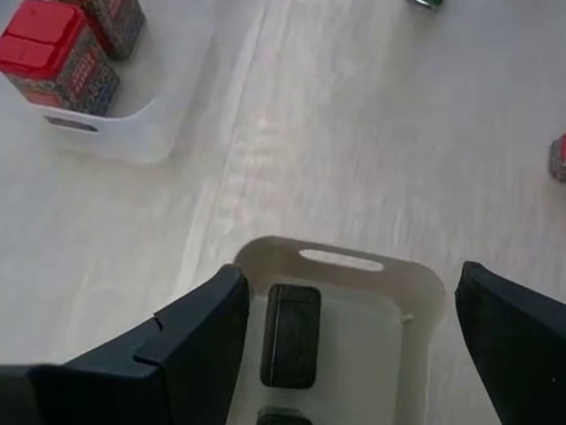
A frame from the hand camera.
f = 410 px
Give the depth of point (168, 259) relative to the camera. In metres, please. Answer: 0.33 meters
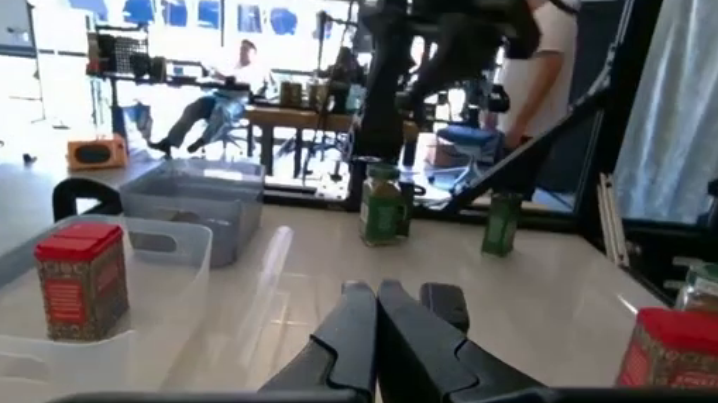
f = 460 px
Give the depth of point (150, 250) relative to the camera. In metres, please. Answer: 0.46 meters
